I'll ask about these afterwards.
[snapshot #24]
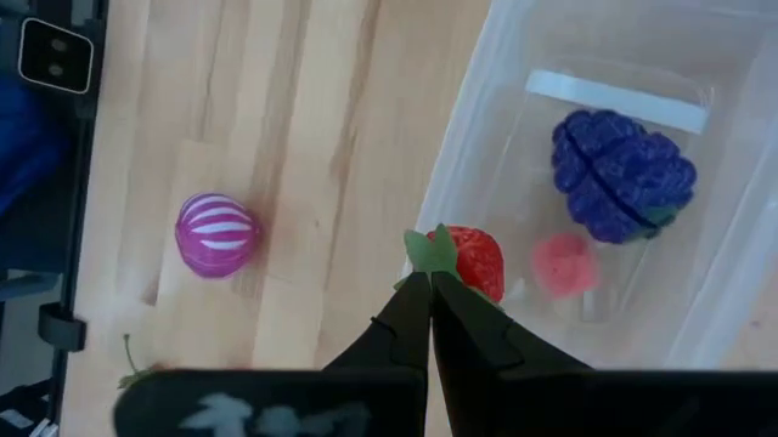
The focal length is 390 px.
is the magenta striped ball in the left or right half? left
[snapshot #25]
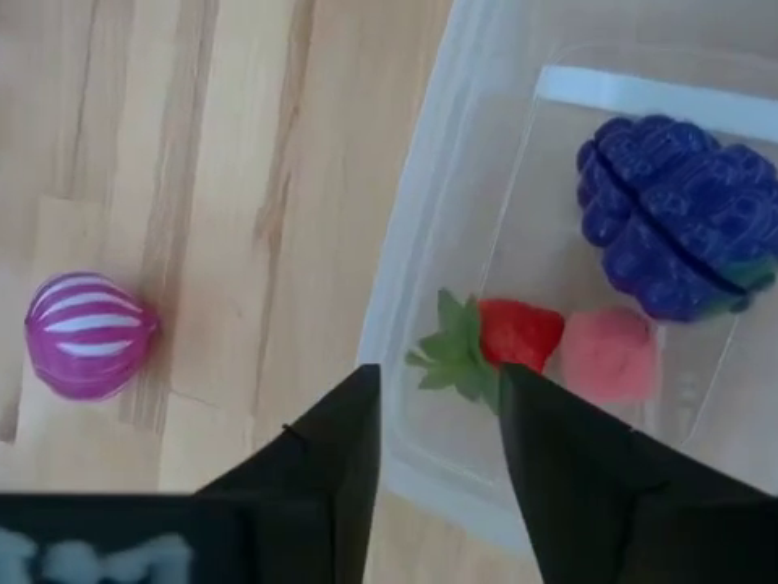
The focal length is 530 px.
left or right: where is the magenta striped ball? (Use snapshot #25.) left
